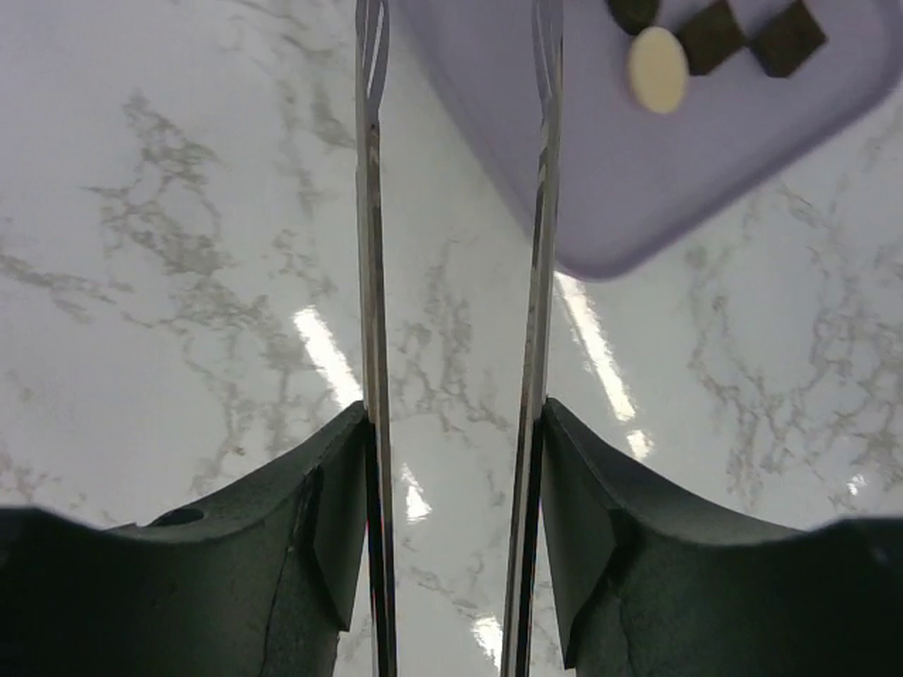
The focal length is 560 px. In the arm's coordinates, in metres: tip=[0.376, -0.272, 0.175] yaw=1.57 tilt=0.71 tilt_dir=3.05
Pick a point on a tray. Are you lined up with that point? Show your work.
Tray: pixel (644, 175)
Going straight down, the gripper lands at: (434, 325)
Gap right in the picture ≈ 0.113 m
Gap up in the picture ≈ 0.080 m
Picture right, in the arm's axes = (cos(yaw), sin(yaw)) = (cos(1.57), sin(1.57)) = (0.001, 1.000)
Picture up, in the arm's axes = (-sin(yaw), cos(yaw)) = (-1.000, 0.001)
Move = gap right · picture right + gap up · picture up = 0.113 · (0.001, 1.000) + 0.080 · (-1.000, 0.001) = (-0.080, 0.113) m
Goal = tip + move = (0.376, -0.272) + (-0.080, 0.113) = (0.296, -0.159) m
Length of the move = √((-0.080)² + 0.113²) = 0.138 m
Lined up (within 0.02 m)? 0.138 ≥ 0.02, so no
